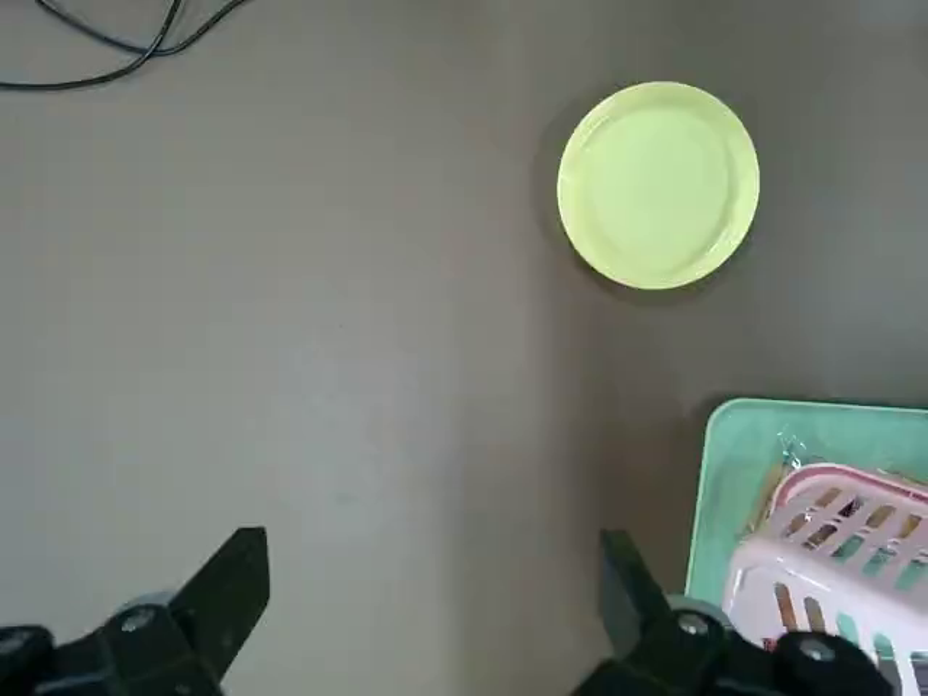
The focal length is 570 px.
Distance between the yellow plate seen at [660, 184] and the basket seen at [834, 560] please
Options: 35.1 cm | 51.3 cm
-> 35.1 cm
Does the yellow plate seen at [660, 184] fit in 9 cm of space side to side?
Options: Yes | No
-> No
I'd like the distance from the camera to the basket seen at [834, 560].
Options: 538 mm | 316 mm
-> 316 mm
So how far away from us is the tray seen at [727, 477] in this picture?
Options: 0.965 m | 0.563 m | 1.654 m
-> 0.563 m
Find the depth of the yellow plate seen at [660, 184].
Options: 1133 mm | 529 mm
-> 529 mm
